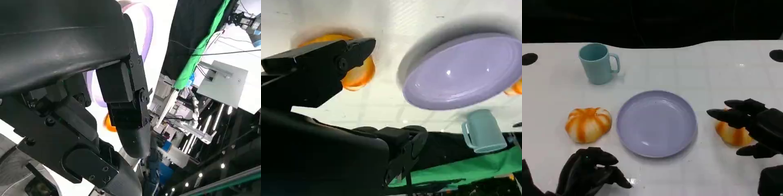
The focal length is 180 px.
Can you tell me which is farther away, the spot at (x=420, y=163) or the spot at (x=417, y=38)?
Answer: spot at (x=420, y=163)
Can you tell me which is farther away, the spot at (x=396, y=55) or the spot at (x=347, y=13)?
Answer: spot at (x=396, y=55)
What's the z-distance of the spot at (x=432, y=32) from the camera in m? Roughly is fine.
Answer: 0.23
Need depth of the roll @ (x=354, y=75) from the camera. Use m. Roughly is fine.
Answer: 0.23
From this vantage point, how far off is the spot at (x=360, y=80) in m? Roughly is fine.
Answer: 0.23
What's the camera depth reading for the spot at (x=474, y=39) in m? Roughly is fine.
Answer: 0.21
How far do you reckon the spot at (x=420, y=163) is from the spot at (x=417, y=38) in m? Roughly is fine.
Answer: 0.78
